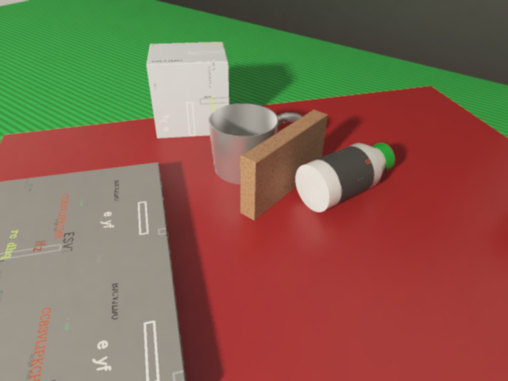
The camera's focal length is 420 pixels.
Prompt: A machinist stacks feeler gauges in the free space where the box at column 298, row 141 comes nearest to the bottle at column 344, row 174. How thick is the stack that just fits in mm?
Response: 6

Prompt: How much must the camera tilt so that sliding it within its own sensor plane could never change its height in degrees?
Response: 52

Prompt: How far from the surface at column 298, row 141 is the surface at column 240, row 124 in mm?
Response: 94

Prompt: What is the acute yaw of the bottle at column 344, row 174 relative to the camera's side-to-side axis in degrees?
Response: 35

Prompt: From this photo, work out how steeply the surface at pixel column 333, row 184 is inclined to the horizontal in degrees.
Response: 55

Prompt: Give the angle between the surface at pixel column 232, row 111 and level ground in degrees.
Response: 88

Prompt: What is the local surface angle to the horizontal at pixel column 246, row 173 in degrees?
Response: 90

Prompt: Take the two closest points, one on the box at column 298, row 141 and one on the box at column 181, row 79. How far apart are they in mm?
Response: 109

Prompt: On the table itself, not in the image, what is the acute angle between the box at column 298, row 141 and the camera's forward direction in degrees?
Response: 39

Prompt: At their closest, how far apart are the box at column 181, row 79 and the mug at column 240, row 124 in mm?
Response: 38

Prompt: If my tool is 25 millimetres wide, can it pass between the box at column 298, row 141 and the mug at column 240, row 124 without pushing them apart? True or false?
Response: False

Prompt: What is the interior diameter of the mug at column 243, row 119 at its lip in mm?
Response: 69

